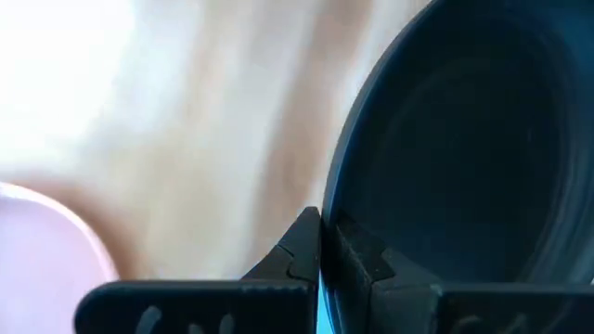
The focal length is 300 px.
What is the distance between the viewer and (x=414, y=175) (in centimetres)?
12.9

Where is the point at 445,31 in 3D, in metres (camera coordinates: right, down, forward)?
(0.058, -0.055, 0.118)

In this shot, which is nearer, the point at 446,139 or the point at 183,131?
the point at 446,139

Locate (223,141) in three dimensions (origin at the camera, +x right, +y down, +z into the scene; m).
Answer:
(-0.058, -0.021, 0.230)

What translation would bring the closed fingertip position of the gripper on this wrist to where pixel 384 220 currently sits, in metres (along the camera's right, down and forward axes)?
(0.025, 0.002, 0.015)

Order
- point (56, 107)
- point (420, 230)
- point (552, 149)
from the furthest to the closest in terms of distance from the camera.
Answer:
point (56, 107) → point (552, 149) → point (420, 230)

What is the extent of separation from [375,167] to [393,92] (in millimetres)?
30

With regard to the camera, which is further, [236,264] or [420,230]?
[236,264]

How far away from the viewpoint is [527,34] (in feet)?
0.44

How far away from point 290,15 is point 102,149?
0.580 ft

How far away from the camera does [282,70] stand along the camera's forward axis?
235 mm

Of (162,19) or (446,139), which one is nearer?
(446,139)

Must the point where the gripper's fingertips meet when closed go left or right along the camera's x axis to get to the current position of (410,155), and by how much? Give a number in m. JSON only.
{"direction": "right", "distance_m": 0.037}

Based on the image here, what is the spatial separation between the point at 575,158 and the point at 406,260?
0.15 meters

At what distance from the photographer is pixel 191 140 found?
228mm

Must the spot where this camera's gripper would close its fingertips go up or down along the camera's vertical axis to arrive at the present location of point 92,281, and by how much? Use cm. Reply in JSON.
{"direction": "down", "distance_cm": 6.4}

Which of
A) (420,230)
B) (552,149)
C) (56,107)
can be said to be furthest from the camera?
(56,107)

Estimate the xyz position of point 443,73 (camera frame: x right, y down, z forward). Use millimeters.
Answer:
(61, -40, 126)

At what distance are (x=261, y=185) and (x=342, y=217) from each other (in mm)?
144

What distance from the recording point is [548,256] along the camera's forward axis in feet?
0.52

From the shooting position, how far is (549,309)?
0.04m

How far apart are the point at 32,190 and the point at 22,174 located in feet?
0.04

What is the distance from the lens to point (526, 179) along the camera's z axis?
15.4 centimetres

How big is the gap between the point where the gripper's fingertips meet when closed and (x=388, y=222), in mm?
31

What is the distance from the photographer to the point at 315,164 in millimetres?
235

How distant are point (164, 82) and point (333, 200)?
0.626ft

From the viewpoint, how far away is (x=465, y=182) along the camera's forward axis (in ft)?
0.46
